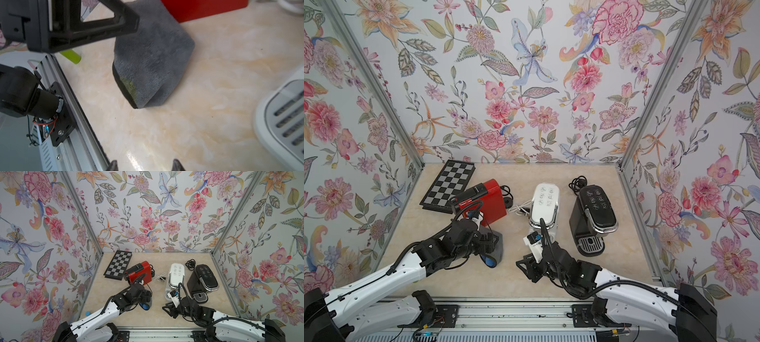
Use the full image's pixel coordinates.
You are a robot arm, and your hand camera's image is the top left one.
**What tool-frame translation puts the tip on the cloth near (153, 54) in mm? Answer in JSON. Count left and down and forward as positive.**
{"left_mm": -10, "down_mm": -41, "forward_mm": 138}

